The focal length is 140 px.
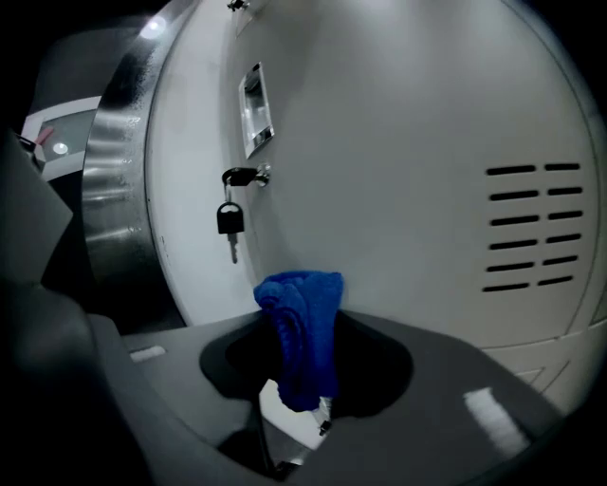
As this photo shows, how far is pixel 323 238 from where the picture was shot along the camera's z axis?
3.76 inches

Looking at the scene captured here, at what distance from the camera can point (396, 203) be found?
0.205ft

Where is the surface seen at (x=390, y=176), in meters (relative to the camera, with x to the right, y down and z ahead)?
(0.042, -0.032, 0.061)

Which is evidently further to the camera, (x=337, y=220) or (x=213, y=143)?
(x=213, y=143)

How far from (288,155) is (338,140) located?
4.0 centimetres

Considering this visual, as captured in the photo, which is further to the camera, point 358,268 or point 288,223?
point 288,223

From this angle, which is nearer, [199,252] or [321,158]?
[321,158]

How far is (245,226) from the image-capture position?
16.1 centimetres

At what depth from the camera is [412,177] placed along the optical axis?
0.179 feet

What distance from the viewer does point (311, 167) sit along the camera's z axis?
0.088 m

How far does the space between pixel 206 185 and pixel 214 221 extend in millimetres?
51

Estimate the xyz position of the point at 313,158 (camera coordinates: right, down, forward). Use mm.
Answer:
(6, -53, 85)

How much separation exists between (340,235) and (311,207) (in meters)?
0.027

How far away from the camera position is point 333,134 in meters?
0.072

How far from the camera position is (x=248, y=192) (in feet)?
0.460

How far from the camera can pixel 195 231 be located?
159mm

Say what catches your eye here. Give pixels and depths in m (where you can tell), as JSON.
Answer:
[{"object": "pale grey locker door", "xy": [408, 123], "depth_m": 0.047}, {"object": "folded blue cloth", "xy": [302, 324]}, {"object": "black padlock", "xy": [229, 219], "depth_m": 0.107}, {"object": "recessed metal handle", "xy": [252, 108]}]

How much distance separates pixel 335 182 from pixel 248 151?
101 millimetres
